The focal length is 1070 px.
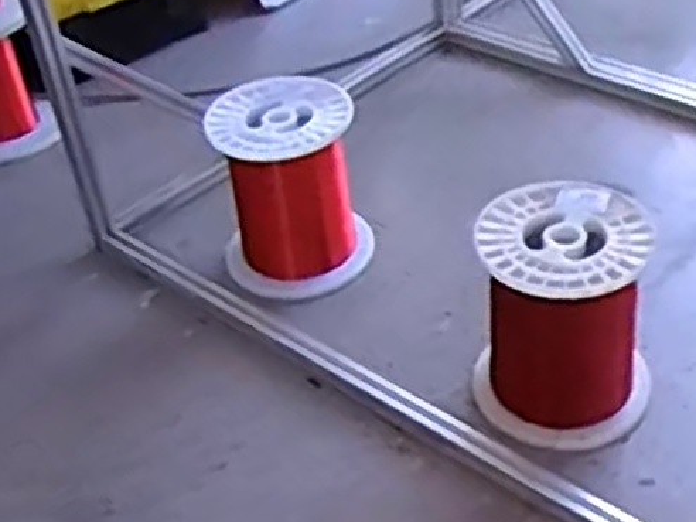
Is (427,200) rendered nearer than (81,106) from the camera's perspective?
Yes

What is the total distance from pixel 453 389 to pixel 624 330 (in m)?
0.248

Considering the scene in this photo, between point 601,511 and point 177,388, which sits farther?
point 177,388

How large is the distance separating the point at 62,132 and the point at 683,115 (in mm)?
1031

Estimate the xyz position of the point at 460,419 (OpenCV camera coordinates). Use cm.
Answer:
(13.4, 18.9, 127.4)

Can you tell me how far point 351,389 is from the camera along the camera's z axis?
1.346 meters

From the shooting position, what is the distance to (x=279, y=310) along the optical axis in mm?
1470

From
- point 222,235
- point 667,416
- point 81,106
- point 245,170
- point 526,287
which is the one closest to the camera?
point 526,287

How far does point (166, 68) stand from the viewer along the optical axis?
2.059 meters

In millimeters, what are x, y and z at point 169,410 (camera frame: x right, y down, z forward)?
(-219, 184, 1324)

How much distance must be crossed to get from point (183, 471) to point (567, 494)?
435 mm

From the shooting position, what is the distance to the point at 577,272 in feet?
3.654

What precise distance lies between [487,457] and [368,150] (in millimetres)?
720

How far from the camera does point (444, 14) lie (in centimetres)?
198.5

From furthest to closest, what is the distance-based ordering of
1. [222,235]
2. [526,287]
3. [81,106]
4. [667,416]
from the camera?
[81,106] → [222,235] → [667,416] → [526,287]

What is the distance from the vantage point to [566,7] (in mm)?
1964

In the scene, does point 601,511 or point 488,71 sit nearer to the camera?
point 601,511

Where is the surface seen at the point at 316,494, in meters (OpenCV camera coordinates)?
(-0.035, 0.257, 1.182)

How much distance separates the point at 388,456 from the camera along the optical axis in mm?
1238

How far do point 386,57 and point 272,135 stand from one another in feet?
2.154

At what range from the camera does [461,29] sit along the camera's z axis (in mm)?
1951

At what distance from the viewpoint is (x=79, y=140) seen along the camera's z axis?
181.1 centimetres

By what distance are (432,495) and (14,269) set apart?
731 millimetres
